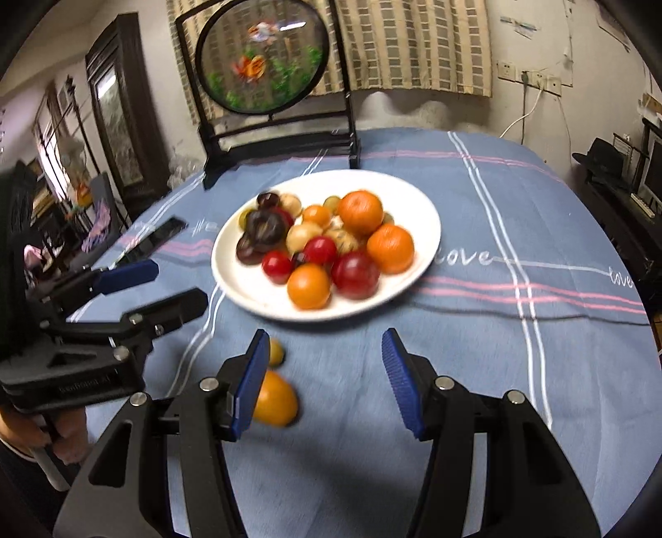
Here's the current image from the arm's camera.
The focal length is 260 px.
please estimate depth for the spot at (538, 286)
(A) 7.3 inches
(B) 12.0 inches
A
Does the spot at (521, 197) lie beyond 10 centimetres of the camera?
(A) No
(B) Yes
B
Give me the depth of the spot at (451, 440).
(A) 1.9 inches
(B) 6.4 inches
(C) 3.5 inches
A
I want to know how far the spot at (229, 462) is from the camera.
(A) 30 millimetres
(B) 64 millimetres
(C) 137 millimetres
C
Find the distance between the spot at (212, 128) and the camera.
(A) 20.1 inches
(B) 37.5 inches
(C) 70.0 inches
A
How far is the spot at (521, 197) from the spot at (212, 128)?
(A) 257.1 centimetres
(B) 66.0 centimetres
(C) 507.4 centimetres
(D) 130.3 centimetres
B
